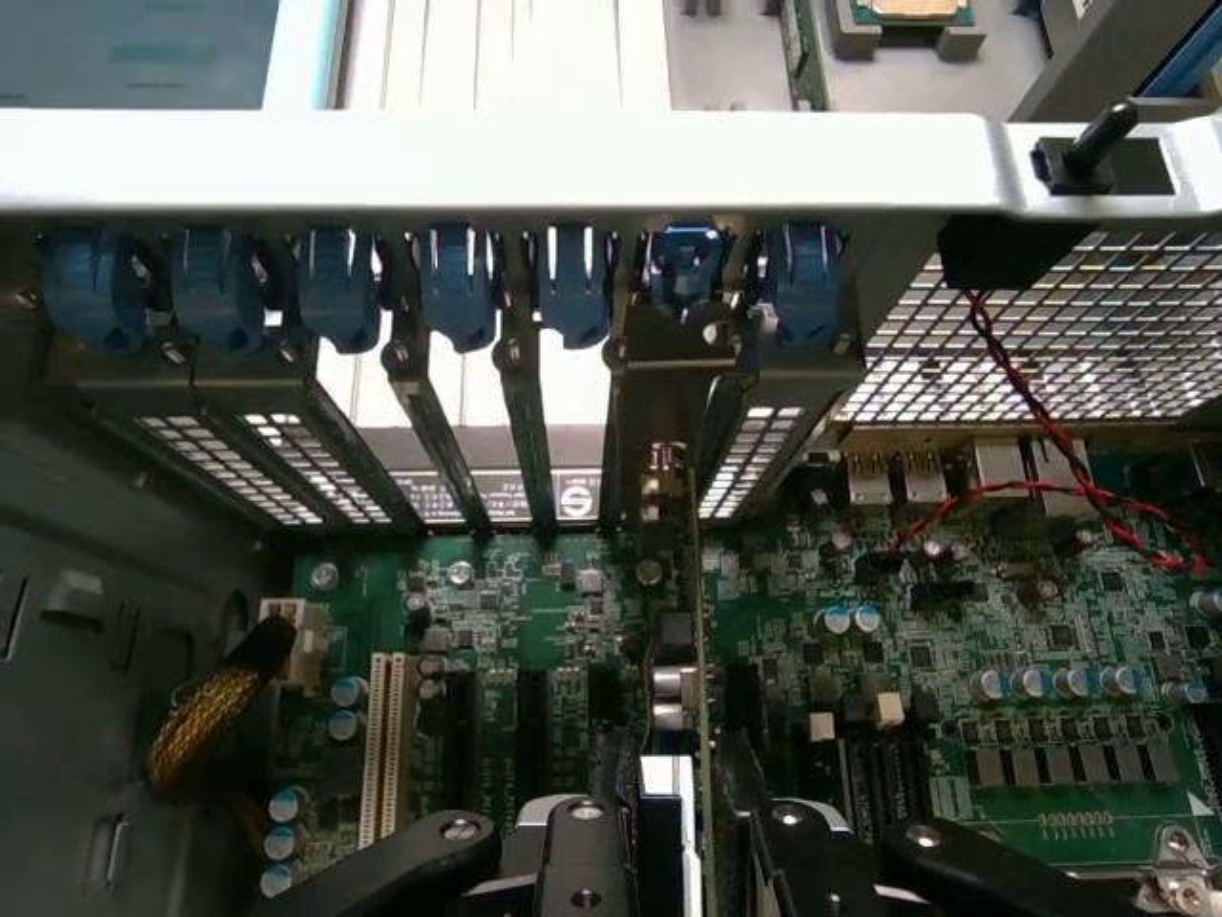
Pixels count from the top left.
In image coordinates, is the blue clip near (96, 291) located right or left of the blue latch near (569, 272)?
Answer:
left
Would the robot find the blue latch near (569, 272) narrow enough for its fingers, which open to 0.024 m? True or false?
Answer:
true
